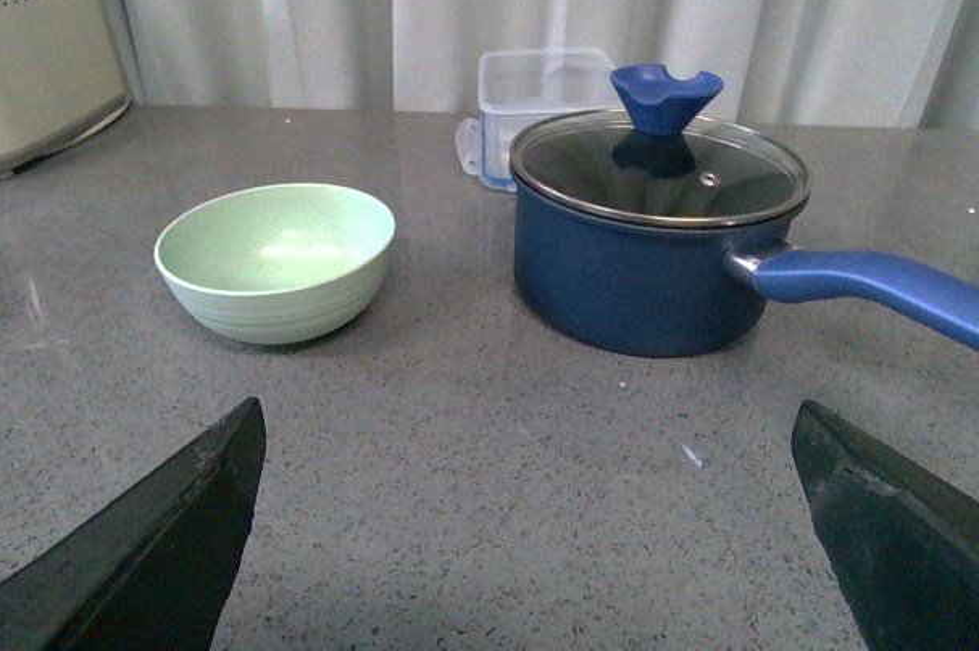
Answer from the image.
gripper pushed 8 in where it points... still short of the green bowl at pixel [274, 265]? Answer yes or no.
Yes
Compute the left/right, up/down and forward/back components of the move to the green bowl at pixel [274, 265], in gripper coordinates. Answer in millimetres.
You'd move 132 mm left, 136 mm down and 289 mm forward.
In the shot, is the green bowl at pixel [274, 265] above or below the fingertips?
In the shot, the green bowl at pixel [274, 265] is above the fingertips.
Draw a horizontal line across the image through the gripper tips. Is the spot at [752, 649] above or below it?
The spot at [752, 649] appears below the gripper tips in the image.
